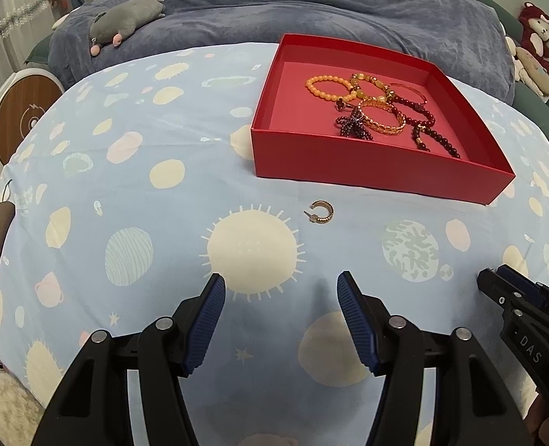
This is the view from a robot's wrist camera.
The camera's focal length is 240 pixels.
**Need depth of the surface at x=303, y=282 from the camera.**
14.8 centimeters

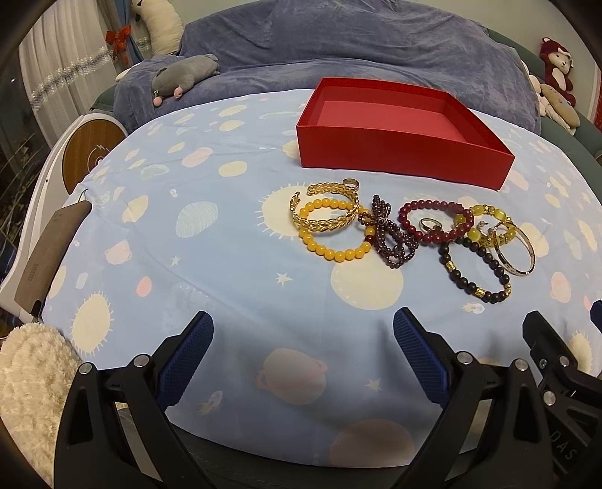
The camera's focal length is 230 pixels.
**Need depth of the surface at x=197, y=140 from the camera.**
32.4 centimeters

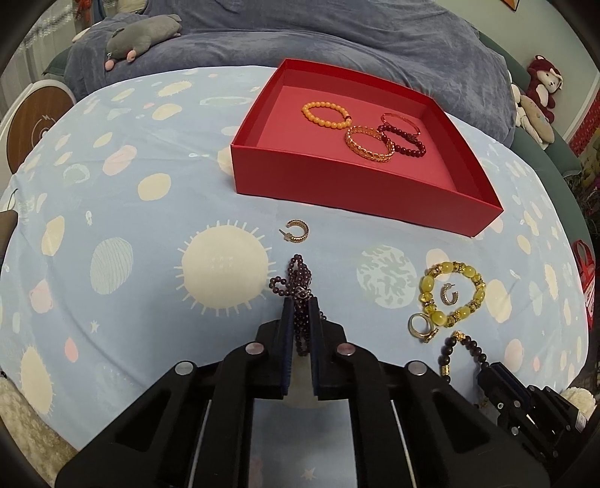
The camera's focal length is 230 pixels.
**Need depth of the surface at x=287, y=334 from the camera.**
9.2 centimeters

